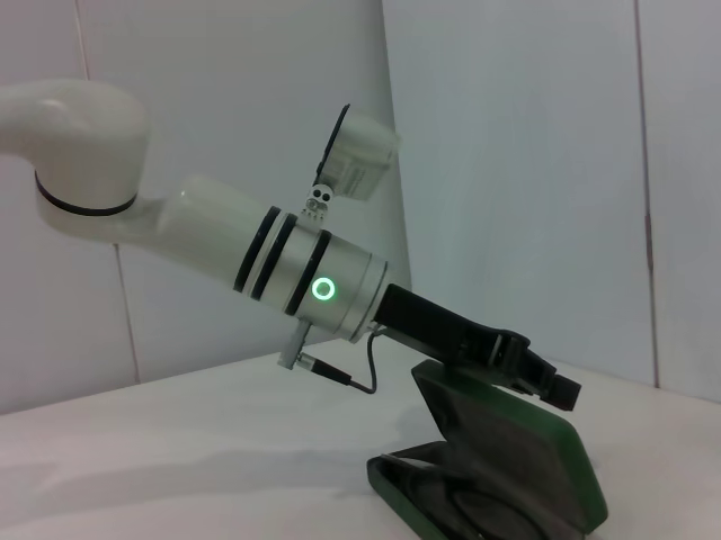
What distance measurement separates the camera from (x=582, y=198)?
2.188 feet

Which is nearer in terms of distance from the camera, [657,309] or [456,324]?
[456,324]

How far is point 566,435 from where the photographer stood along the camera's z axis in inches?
14.45

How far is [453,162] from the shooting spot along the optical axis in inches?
32.89

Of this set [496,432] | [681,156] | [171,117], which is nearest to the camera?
[496,432]

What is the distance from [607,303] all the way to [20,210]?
1.967 ft

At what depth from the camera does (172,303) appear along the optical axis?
0.81 m

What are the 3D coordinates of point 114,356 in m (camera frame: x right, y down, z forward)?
(-0.286, 0.095, 0.775)

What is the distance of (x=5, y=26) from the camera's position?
0.70 metres

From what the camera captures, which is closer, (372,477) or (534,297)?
(372,477)

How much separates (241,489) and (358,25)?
0.65 metres

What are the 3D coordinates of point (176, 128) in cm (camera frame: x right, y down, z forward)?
(-22.4, -16.7, 80.0)

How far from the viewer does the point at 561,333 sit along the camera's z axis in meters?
0.72

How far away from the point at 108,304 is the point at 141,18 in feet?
1.06

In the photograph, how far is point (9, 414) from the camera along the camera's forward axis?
0.69 meters

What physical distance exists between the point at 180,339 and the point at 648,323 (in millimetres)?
515

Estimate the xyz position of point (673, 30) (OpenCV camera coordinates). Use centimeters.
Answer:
(24.7, -19.6, 55.9)

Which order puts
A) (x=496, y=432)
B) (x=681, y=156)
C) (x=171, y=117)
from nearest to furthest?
(x=496, y=432) < (x=681, y=156) < (x=171, y=117)

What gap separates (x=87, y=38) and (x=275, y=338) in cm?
40.7

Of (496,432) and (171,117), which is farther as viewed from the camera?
(171,117)

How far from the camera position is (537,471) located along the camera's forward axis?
15.10 inches

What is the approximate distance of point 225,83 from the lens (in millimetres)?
826

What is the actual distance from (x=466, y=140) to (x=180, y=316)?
39.9cm
